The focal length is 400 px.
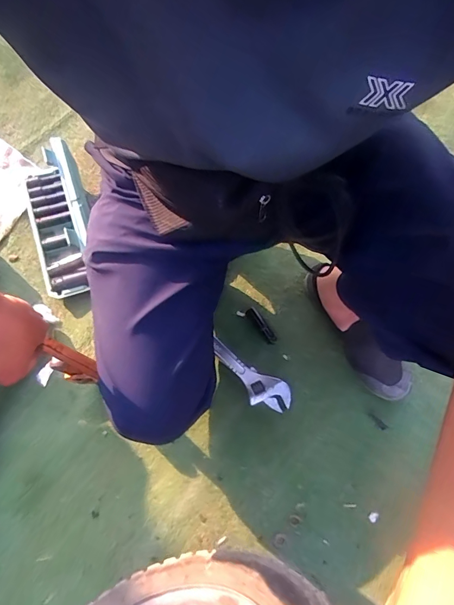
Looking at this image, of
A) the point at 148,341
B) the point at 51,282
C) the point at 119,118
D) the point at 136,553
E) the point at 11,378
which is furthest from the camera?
the point at 51,282

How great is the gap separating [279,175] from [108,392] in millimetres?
374

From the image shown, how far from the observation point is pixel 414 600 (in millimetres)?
262

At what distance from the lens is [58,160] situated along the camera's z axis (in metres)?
0.757

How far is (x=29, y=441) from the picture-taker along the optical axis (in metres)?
0.741

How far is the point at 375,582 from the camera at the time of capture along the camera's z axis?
65.4 cm

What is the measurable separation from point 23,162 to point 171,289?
0.603 metres

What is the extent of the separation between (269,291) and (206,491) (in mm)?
391

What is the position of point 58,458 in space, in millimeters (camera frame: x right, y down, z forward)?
(-306, 284, 727)

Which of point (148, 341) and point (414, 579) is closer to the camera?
point (414, 579)

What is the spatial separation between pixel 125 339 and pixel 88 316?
1.082ft

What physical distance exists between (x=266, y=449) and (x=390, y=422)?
0.228 metres

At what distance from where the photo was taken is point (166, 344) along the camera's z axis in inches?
20.51

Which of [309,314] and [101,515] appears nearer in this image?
[101,515]

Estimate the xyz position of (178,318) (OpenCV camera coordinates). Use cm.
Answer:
(-6.3, 2.1, 52.2)

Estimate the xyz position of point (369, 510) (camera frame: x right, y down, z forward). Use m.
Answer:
(0.244, 0.357, 0.687)

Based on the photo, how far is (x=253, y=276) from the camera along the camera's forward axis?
0.814 metres

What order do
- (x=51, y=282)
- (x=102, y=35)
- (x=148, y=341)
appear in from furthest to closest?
(x=51, y=282) > (x=148, y=341) > (x=102, y=35)

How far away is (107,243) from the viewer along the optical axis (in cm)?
51.3

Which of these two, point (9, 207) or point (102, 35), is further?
point (9, 207)

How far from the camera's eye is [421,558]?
272 millimetres

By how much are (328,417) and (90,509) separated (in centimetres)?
45.4

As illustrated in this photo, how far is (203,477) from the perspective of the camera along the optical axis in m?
0.711
